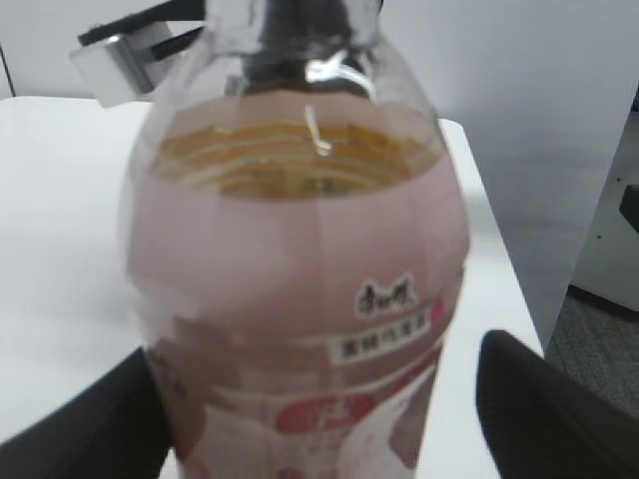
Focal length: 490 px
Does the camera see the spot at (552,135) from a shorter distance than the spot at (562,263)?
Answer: Yes
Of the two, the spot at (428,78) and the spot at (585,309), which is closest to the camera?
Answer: The spot at (428,78)
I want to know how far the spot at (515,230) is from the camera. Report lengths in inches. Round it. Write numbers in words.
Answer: Twenty-three inches
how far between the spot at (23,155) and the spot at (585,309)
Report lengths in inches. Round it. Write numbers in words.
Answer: Forty inches
